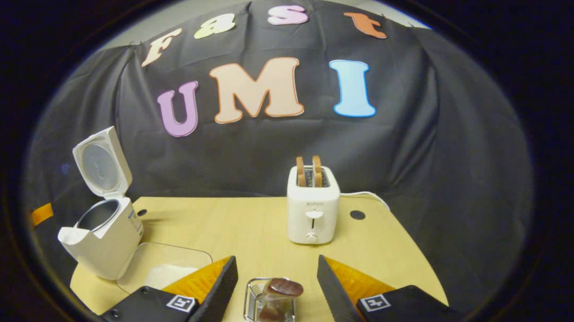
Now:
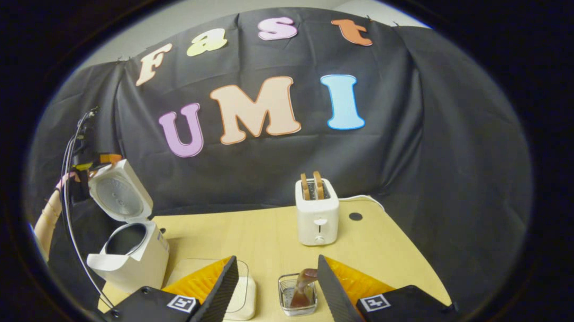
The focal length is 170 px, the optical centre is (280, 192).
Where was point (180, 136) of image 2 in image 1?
[175, 114]
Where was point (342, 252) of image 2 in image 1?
[338, 253]
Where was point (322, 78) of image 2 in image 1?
[332, 63]
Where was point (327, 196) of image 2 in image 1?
[325, 184]
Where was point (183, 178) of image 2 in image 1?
[174, 160]
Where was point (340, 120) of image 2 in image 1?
[349, 106]
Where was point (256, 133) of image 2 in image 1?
[253, 113]
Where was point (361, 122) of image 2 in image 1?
[371, 110]
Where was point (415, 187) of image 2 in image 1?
[424, 189]
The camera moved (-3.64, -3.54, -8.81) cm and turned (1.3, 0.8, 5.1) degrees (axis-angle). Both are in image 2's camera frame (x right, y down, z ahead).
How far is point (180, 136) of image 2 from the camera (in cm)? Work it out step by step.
Same point in image 1: (175, 114)
Lens distortion: too large to triangulate
Estimated depth ~ 69.5 cm
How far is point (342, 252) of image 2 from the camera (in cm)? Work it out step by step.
Same point in image 1: (338, 253)
Lens distortion: too large to triangulate
Estimated depth ~ 47.8 cm
